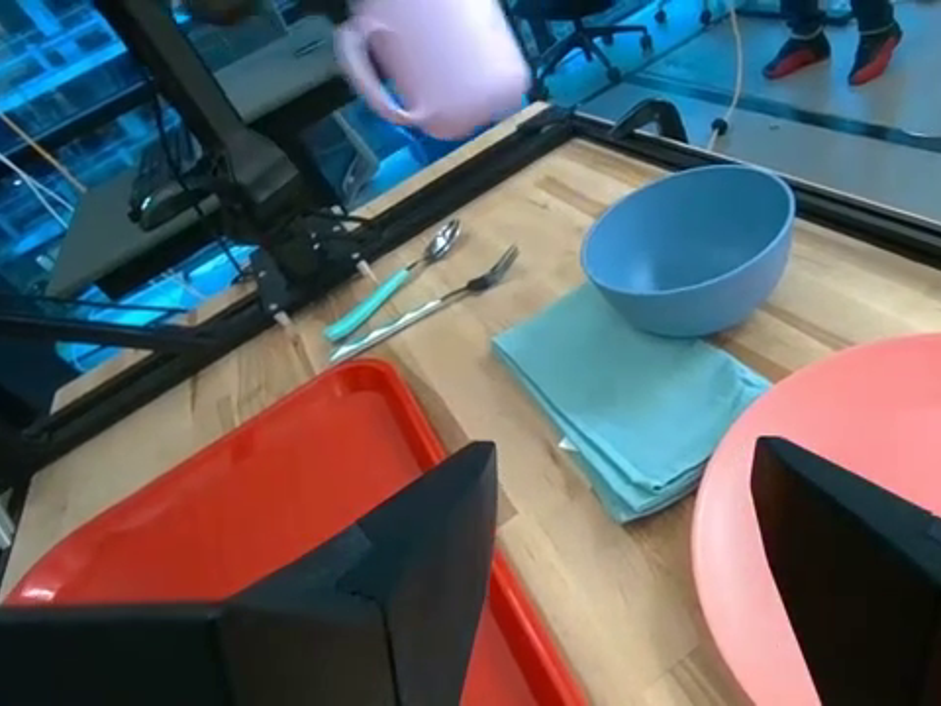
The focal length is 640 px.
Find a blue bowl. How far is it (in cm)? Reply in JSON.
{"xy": [691, 244], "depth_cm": 50.1}
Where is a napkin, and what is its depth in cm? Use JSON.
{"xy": [642, 395], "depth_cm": 42.1}
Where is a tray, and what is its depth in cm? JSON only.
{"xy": [332, 450], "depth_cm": 50.9}
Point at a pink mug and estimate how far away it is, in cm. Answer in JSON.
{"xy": [467, 95], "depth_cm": 39.3}
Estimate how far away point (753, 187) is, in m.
0.452
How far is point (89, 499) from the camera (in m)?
0.591
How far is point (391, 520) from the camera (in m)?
0.074
